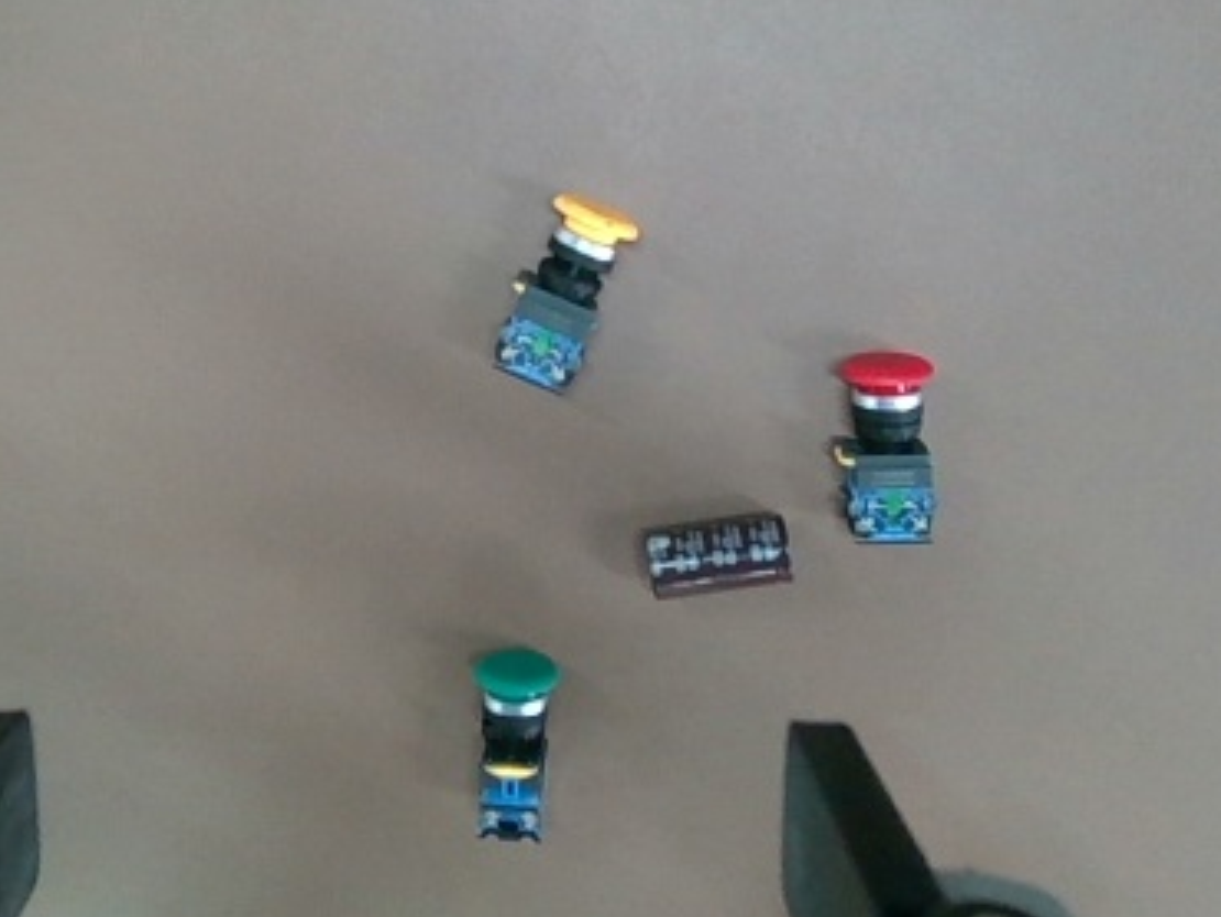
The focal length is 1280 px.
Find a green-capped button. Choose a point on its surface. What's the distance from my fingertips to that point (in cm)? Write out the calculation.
Where the fingertips would meet: at (422, 753), depth ≈ 16.4 cm
Green-capped button: at (516, 677), depth ≈ 56.3 cm
Forward = object depth - fingertip depth = 56.3 - 16.4 = 39.9 cm
Right of the fingertips ≈ 1.5 cm
Down from the fingertips ≈ 11.2 cm
Straight-line distance = sqrt(forward^2 + right^2 + down^2) = sqrt(39.9^2 + 1.5^2 + 11.2^2) = 41.5 cm
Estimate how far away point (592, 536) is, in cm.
58.3
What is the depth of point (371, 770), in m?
0.608
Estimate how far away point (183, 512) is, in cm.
60.1
